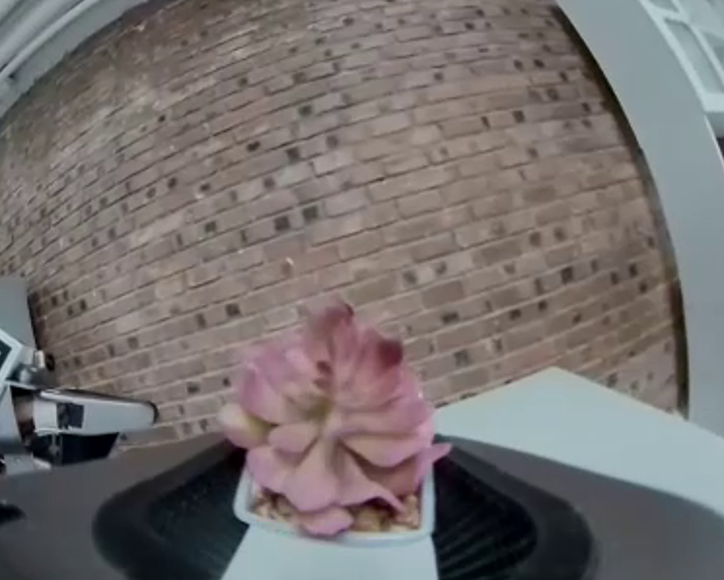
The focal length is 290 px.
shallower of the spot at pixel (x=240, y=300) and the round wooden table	no round wooden table in this image
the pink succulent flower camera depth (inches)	3.1
